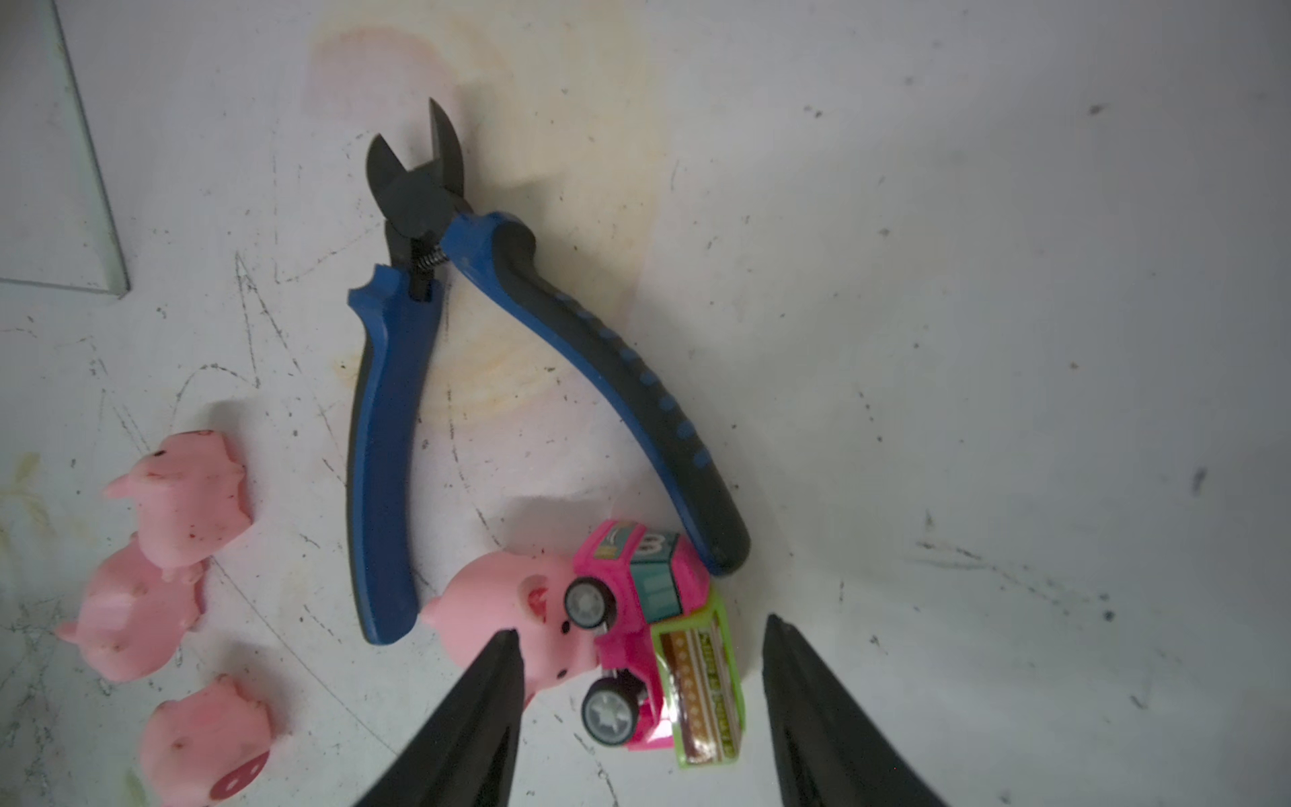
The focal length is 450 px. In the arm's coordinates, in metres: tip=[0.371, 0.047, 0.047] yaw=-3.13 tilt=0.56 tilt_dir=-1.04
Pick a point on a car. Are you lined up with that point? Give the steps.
Car: at (656, 643)
Where the gripper would land: (651, 636)
Offset right in the image ≈ 0.001 m
Offset up in the image ≈ -0.001 m
Image right, in the arm's axes = (cos(yaw), sin(yaw)) = (cos(-3.13), sin(-3.13)) = (-1.000, -0.012)
Image up, in the arm's axes = (-sin(yaw), cos(yaw)) = (0.012, -1.000)
Move = offset right · image right + offset up · image up = 0.001 · (-1.000, -0.012) + (-0.001) · (0.012, -1.000) = (-0.001, 0.001) m
New position = tip + move = (0.371, 0.047) + (-0.001, 0.001) = (0.370, 0.048) m
Length of the move = √((-0.001)² + 0.001²) = 0.001 m
Lined up (within 0.02 m)? 0.001 < 0.02, so yes
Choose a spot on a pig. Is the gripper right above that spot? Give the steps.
Pig: at (510, 614)
Where the gripper would land: (651, 636)
Offset right in the image ≈ -0.037 m
Offset up in the image ≈ -0.001 m
Image right, in the arm's axes = (cos(yaw), sin(yaw)) = (cos(-3.13), sin(-3.13)) = (-1.000, -0.012)
Image up, in the arm's axes = (-sin(yaw), cos(yaw)) = (0.012, -1.000)
Move = offset right · image right + offset up · image up = -0.037 · (-1.000, -0.012) + (-0.001) · (0.012, -1.000) = (0.037, 0.001) m
New position = tip + move = (0.371, 0.047) + (0.037, 0.001) = (0.408, 0.048) m
Length of the move = √(0.037² + 0.001²) = 0.037 m
Lined up (within 0.02 m)? 0.037 ≥ 0.02, so no
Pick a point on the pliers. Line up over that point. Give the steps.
Pliers: at (568, 326)
Where the gripper would land: (651, 636)
Offset right in the image ≈ -0.022 m
Offset up in the image ≈ 0.066 m
Image right, in the arm's axes = (cos(yaw), sin(yaw)) = (cos(-3.13), sin(-3.13)) = (-1.000, -0.012)
Image up, in the arm's axes = (-sin(yaw), cos(yaw)) = (0.012, -1.000)
Move = offset right · image right + offset up · image up = -0.022 · (-1.000, -0.012) + 0.066 · (0.012, -1.000) = (0.023, -0.066) m
New position = tip + move = (0.371, 0.047) + (0.023, -0.066) = (0.394, -0.019) m
Length of the move = √(0.023² + (-0.066)²) = 0.070 m
Lined up before the move (within 0.02 m)? 0.070 ≥ 0.02, so no
